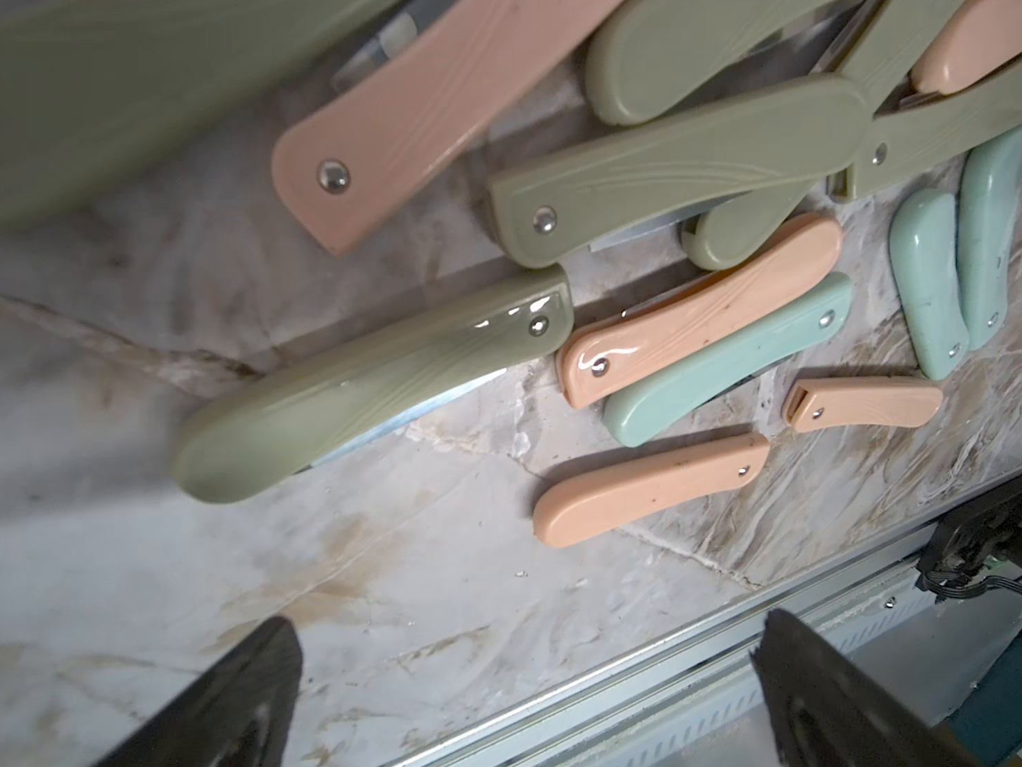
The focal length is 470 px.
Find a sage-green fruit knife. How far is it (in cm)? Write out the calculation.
Pixel: (312, 411)
Edges: (172, 475), (570, 296)
Size in the image = sqrt((570 - 172)^2 + (475 - 296)^2) = 436 px
Actual size ≈ 9.6 cm
Distance = focal length * actual size / size in the image = 470 * 9.6 / 436 = 10.3 cm
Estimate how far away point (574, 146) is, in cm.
10.5
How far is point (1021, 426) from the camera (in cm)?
30.5
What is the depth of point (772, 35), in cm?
10.9
